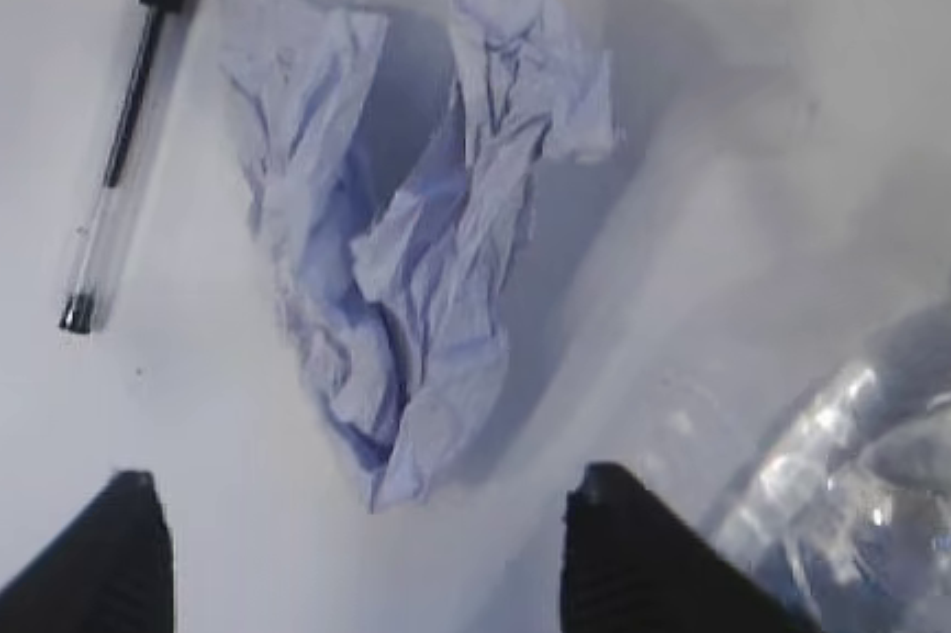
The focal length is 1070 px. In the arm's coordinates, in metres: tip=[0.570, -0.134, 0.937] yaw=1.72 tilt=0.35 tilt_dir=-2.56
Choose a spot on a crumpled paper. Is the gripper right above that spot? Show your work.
Crumpled paper: at (409, 260)
Where the gripper would land: (424, 337)
Error right in the image ≈ -0.004 m
Error up in the image ≈ 0.016 m
Image right, in the arm's axes = (cos(yaw), sin(yaw)) = (cos(1.72), sin(1.72)) = (-0.149, 0.989)
Image up, in the arm's axes = (-sin(yaw), cos(yaw)) = (-0.989, -0.149)
Move = error right * image right + error up * image up = -0.004 * (-0.149, 0.989) + 0.016 * (-0.989, -0.149) = (-0.015, -0.006) m
Target = tip + move = (0.570, -0.134) + (-0.015, -0.006) = (0.555, -0.140) m
Length of the move = sqrt((-0.015)^2 + (-0.006)^2) = 0.016 m
Lined up (within 0.02 m)? 0.016 < 0.02, so yes
